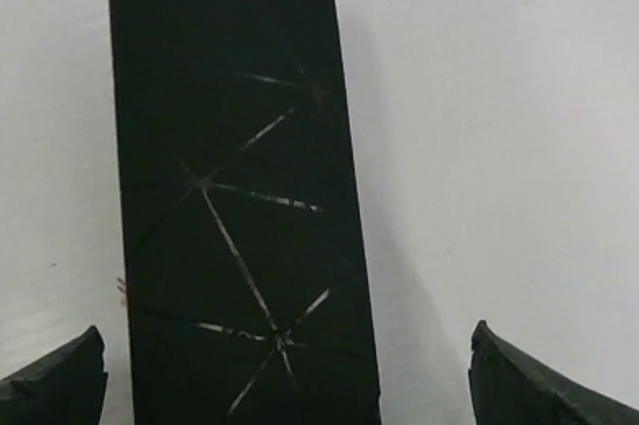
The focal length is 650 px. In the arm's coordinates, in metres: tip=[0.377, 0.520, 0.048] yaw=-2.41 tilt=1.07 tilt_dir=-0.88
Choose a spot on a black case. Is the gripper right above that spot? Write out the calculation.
Black case: at (242, 243)
Going straight down, the gripper lands at: (285, 347)
Gap right in the picture ≈ -0.010 m
Gap up in the picture ≈ 0.021 m
Picture right, in the arm's axes = (cos(yaw), sin(yaw)) = (cos(-2.41), sin(-2.41)) = (-0.744, -0.668)
Picture up, in the arm's axes = (-sin(yaw), cos(yaw)) = (0.668, -0.744)
Move = gap right × picture right + gap up × picture up = -0.010 × (-0.744, -0.668) + 0.021 × (0.668, -0.744) = (0.021, -0.009) m
Target = tip + move = (0.377, 0.520) + (0.021, -0.009) = (0.398, 0.511) m
Length of the move = √(0.021² + (-0.009)²) = 0.023 m
Lined up (within 0.02 m)? 0.023 ≥ 0.02, so no
